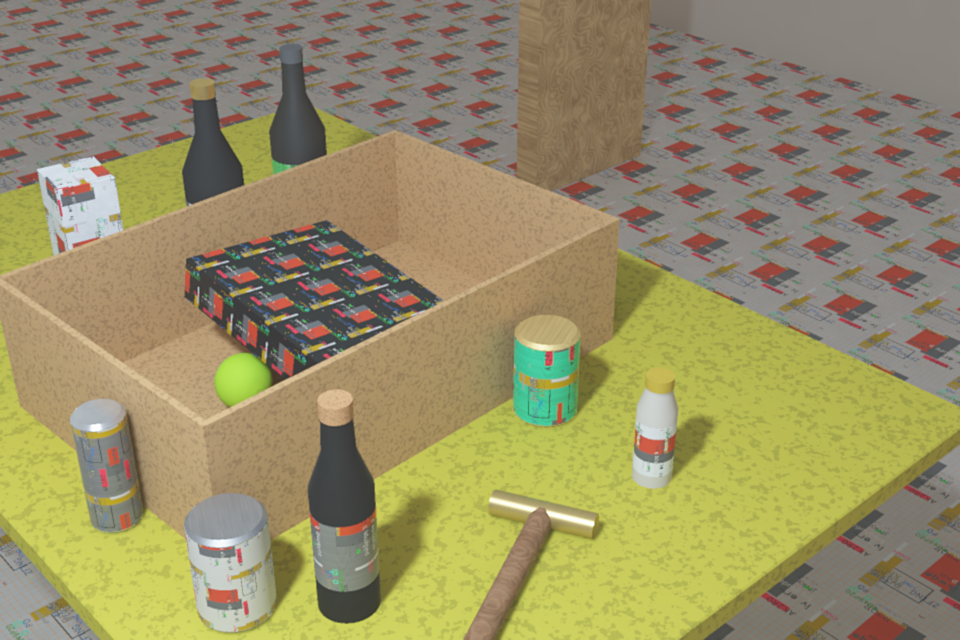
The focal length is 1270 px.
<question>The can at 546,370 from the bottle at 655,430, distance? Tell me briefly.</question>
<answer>Roughly 15 centimetres in a straight line.</answer>
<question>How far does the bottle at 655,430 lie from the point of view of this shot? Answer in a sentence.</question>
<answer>That's 131 centimetres.</answer>
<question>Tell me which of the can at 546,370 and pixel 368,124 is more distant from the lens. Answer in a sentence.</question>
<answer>It's pixel 368,124.</answer>
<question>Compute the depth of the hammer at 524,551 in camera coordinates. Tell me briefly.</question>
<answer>122 centimetres.</answer>
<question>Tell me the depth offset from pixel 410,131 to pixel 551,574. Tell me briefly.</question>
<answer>Estimated -275 centimetres.</answer>
